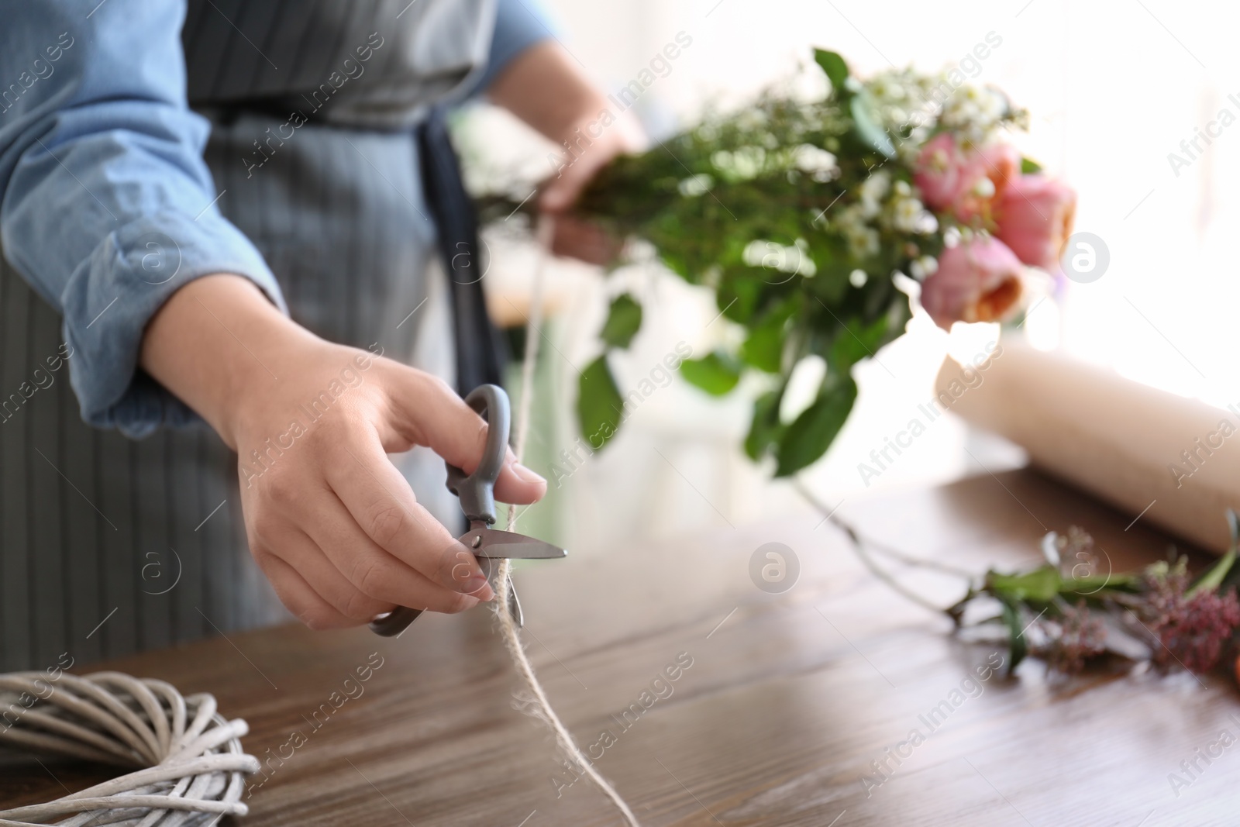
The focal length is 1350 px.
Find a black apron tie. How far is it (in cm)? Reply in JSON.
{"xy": [460, 258], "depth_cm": 98.5}
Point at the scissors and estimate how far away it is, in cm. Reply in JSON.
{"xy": [483, 511], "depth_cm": 52.8}
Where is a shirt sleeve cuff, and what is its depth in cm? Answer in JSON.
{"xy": [133, 305], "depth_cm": 56.6}
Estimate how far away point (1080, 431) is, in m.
0.836
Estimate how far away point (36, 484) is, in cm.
82.1
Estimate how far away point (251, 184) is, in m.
0.842
